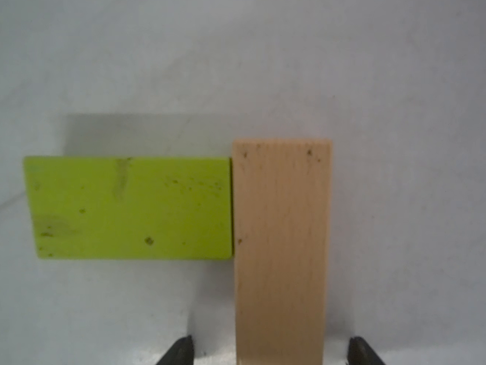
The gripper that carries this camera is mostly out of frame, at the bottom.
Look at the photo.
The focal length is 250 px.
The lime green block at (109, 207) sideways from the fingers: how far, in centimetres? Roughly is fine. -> Left by 5 cm.
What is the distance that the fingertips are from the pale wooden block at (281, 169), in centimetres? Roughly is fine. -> 7 cm.
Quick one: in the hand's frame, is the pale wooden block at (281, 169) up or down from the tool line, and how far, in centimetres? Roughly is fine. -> Up by 7 cm.
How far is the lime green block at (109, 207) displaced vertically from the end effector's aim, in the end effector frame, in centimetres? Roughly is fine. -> Up by 6 cm.
